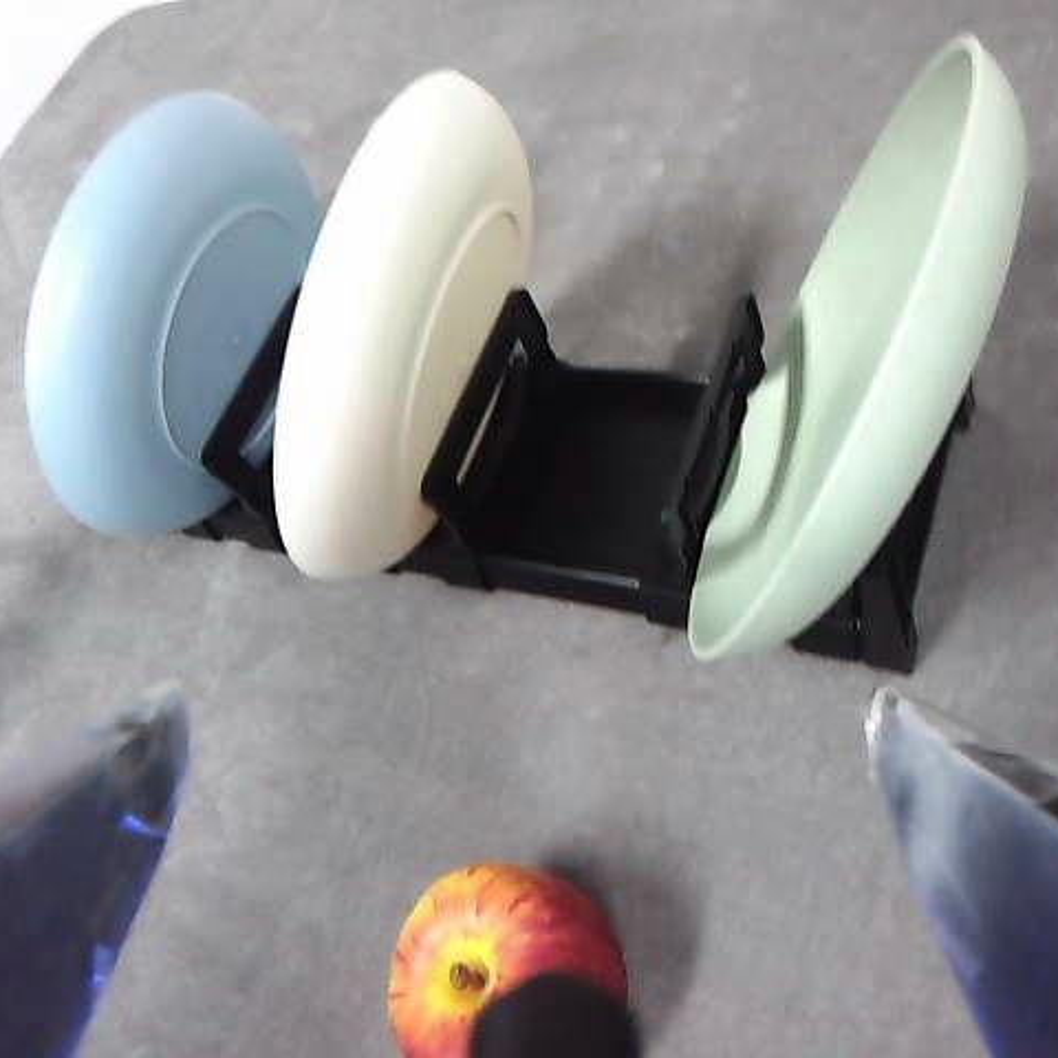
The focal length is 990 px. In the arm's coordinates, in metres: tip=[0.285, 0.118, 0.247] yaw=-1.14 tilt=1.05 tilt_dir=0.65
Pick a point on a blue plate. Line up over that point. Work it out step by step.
Blue plate: pixel (184, 232)
Going straight down, the gripper lands at: (789, 1038)
Offset right in the picture ≈ -0.170 m
Offset up in the picture ≈ 0.260 m
Picture right, in the arm's axes = (cos(yaw), sin(yaw)) = (cos(-1.14), sin(-1.14)) = (0.418, -0.909)
Picture up, in the arm's axes = (-sin(yaw), cos(yaw)) = (0.909, 0.418)
Move = offset right × picture right + offset up × picture up = -0.170 × (0.418, -0.909) + 0.260 × (0.909, 0.418) = (0.165, 0.263) m
Goal = tip + move = (0.285, 0.118) + (0.165, 0.263) = (0.450, 0.381) m
Length of the move = √(0.165² + 0.263²) = 0.310 m
Lined up before moving (within 0.02 m)? 0.310 ≥ 0.02, so no
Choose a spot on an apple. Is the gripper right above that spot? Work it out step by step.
Apple: pixel (492, 926)
Going straight down, the gripper lands at: (789, 1038)
Offset right in the picture ≈ -0.076 m
Offset up in the picture ≈ 0.023 m
Picture right, in the arm's axes = (cos(yaw), sin(yaw)) = (cos(-1.14), sin(-1.14)) = (0.418, -0.909)
Picture up, in the arm's axes = (-sin(yaw), cos(yaw)) = (0.909, 0.418)
Move = offset right × picture right + offset up × picture up = -0.076 × (0.418, -0.909) + 0.023 × (0.909, 0.418) = (-0.011, 0.079) m
Goal = tip + move = (0.285, 0.118) + (-0.011, 0.079) = (0.274, 0.197) m
Length of the move = √((-0.011)² + 0.079²) = 0.080 m
Lined up (within 0.02 m)? 0.080 ≥ 0.02, so no
